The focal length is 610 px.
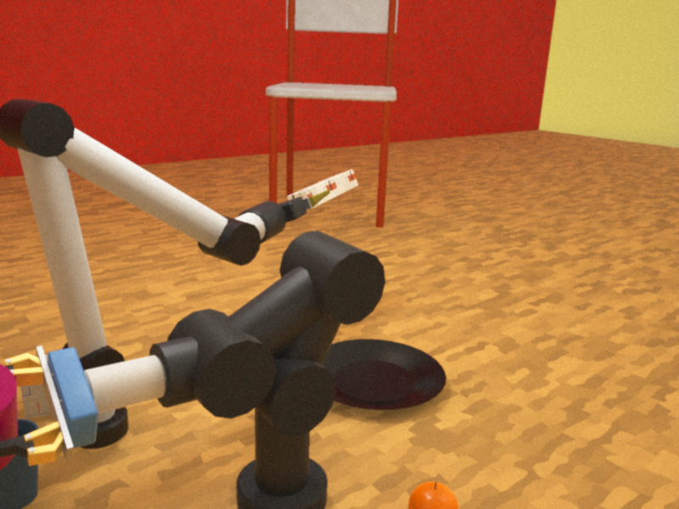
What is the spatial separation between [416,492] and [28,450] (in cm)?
45.5

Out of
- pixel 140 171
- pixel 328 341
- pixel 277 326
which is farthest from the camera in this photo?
pixel 140 171

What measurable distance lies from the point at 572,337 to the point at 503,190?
157.6 cm

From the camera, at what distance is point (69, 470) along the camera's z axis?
2.813 ft

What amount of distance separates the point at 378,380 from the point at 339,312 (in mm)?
441

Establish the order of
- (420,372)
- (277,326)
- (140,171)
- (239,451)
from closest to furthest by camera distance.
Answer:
1. (277,326)
2. (140,171)
3. (239,451)
4. (420,372)

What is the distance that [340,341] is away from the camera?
4.178 feet

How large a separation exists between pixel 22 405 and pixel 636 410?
104.8 centimetres

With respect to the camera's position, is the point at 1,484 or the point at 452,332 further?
the point at 452,332

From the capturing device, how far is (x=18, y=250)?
175.3 cm

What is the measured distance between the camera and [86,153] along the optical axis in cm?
77.7

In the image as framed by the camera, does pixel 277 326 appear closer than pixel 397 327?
Yes

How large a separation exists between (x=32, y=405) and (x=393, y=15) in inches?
73.02

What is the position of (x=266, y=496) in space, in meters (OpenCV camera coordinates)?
(-0.092, 0.308, 0.771)

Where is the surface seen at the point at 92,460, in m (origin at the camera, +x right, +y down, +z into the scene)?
(-0.358, 0.299, 0.880)

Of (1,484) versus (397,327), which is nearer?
(1,484)

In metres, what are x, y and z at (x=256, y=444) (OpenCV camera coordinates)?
(-0.105, 0.243, 0.772)

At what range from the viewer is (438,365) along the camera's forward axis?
3.757ft

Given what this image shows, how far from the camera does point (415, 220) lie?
7.323 ft

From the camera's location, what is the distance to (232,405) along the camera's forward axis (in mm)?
664

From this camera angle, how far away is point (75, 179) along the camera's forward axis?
8.873ft

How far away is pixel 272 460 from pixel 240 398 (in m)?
0.136

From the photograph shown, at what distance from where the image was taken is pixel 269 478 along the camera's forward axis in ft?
2.514
